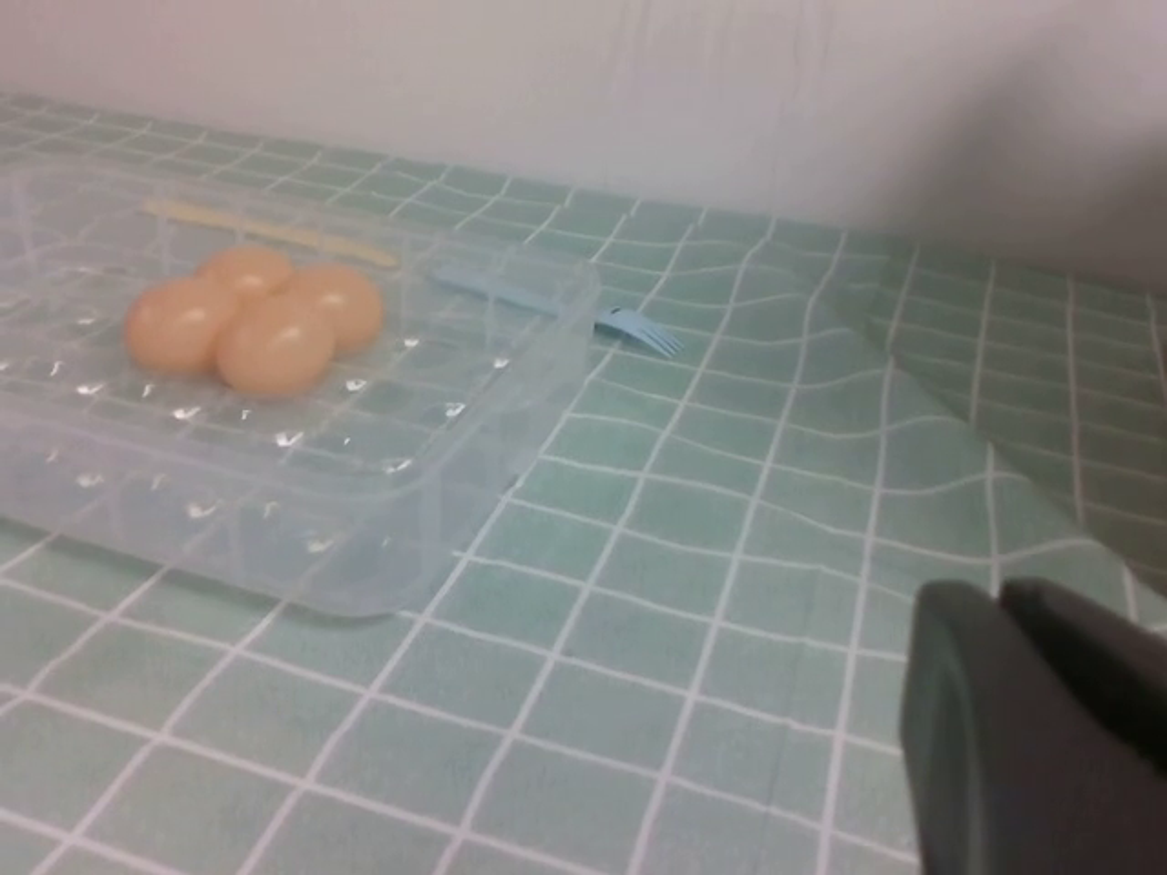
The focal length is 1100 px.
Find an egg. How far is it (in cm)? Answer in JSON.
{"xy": [172, 329], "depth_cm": 47.4}
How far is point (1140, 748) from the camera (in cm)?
8.2
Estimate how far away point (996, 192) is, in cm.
70.2
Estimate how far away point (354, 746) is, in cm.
32.3
